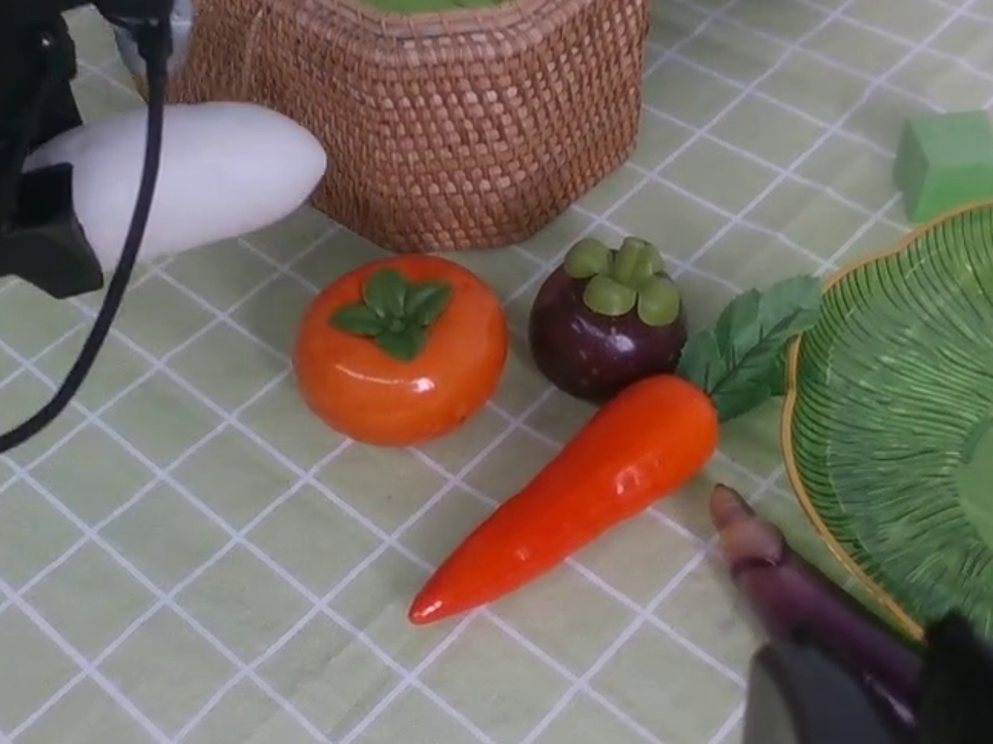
Q1. Planning a pinch grasp on the carrot @ 637,450: how wide is it, in meters? Tell me briefly.
A1. Around 0.039 metres, I'd say.

Q2. Longest visible extent of the carrot @ 637,450, in meters? Tell me briefly.
A2. Looks like 0.202 metres.

